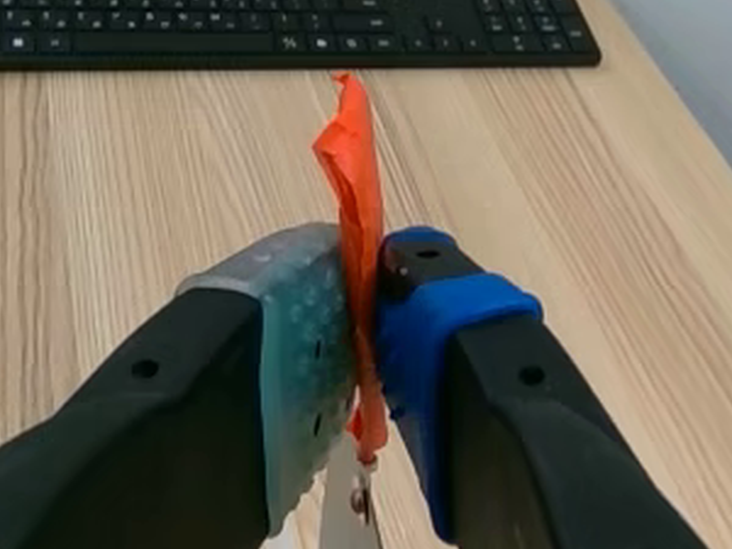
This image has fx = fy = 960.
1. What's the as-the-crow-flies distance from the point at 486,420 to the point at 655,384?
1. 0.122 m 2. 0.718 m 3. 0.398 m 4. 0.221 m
3
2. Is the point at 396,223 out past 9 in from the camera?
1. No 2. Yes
2
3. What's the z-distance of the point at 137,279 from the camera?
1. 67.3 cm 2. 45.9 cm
2
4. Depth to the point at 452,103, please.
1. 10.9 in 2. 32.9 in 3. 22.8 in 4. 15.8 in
3
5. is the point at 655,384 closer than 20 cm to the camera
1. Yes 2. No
2
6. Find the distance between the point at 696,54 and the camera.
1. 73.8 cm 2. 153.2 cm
1
